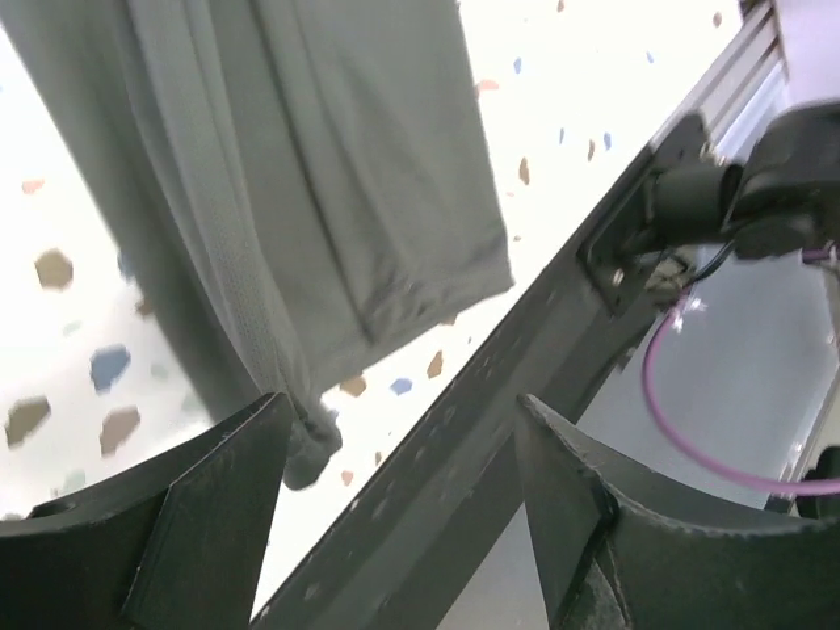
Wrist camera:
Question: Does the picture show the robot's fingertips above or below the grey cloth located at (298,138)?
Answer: below

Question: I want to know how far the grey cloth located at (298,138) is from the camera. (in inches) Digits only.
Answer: 9.5

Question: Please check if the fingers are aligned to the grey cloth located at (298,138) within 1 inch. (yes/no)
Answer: no

